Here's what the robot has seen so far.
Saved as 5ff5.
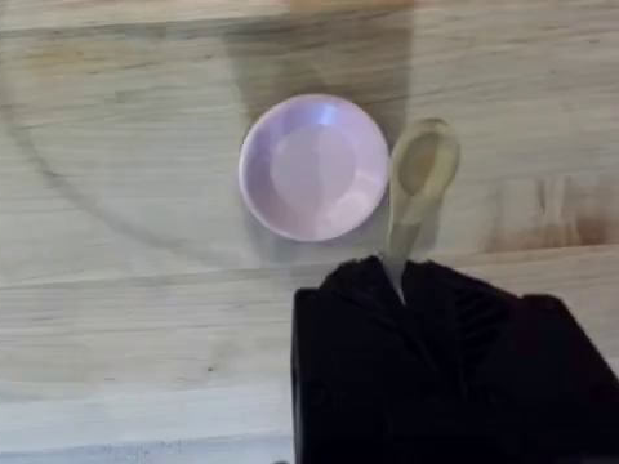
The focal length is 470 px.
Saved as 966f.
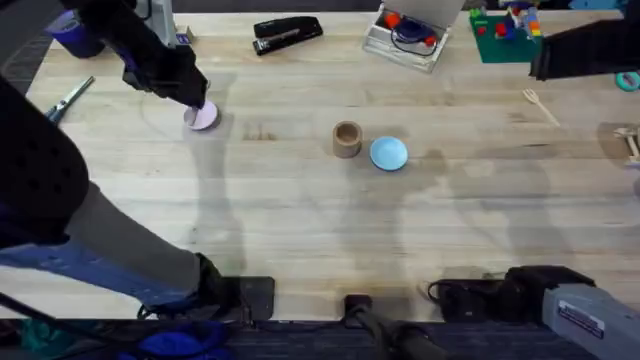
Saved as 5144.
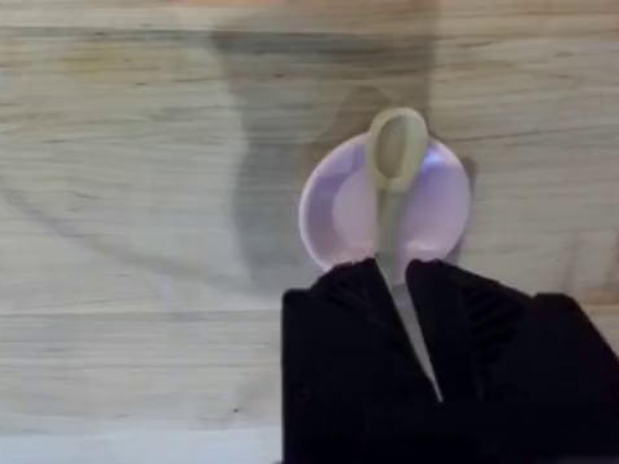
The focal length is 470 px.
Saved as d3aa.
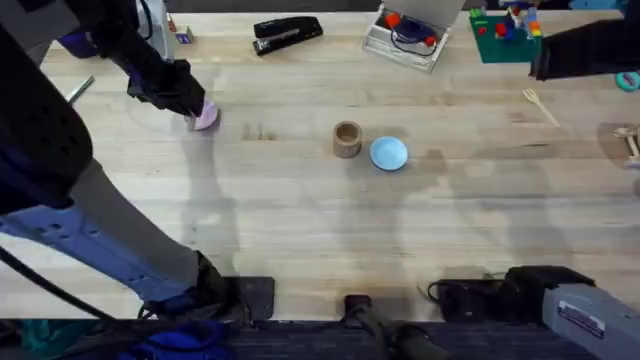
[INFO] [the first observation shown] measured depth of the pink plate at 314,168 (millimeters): 251
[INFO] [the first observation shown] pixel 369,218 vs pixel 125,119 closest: pixel 125,119
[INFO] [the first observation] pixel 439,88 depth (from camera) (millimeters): 245
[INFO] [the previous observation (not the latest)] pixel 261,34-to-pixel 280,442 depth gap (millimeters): 110
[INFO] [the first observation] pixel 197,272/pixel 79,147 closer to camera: pixel 79,147
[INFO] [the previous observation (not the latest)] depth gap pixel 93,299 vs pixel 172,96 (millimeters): 41
